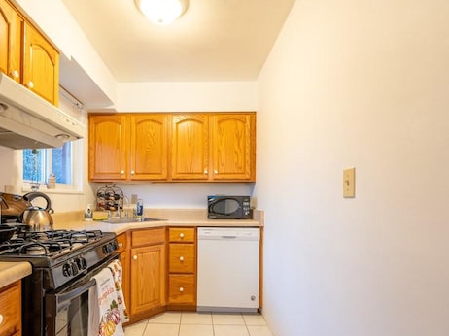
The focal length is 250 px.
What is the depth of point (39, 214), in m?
1.447
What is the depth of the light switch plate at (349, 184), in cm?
100.5
